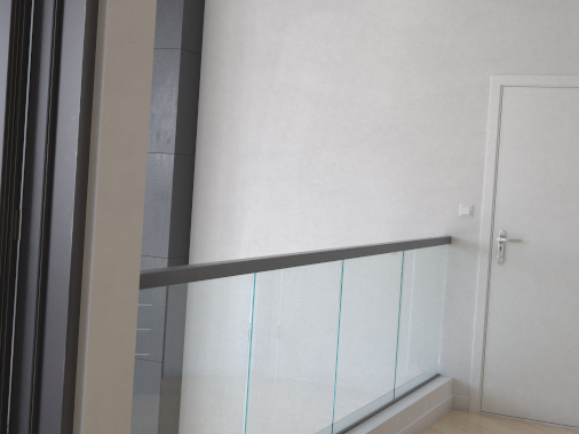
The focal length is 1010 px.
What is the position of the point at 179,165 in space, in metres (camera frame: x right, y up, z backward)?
(-0.78, 0.36, -7.12)

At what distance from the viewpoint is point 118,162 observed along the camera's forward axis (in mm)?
2723

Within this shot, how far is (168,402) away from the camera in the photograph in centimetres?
330

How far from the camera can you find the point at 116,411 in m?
2.81

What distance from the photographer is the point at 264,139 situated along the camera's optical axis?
23.4 ft

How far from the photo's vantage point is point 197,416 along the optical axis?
11.5 ft

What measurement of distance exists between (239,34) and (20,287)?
15.7ft

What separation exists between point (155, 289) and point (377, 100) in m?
3.94

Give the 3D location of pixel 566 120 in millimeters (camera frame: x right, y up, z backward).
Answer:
(1675, 588, -6383)

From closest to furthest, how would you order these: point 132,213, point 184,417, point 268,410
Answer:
1. point 132,213
2. point 184,417
3. point 268,410

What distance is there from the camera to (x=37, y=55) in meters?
2.63

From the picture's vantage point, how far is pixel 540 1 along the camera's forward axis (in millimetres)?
6432

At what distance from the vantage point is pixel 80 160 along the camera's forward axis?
2.61 meters

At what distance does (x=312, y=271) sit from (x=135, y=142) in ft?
5.84

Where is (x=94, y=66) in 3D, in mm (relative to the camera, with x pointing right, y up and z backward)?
(-514, 396, -2632)

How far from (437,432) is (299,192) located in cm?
191

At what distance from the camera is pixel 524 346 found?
21.3ft

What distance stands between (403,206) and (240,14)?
5.90ft

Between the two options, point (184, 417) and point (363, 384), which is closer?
point (184, 417)

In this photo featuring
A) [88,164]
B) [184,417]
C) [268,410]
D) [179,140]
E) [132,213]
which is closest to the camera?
[88,164]

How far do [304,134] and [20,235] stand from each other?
4490 mm

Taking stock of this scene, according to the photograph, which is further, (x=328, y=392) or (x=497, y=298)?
(x=497, y=298)
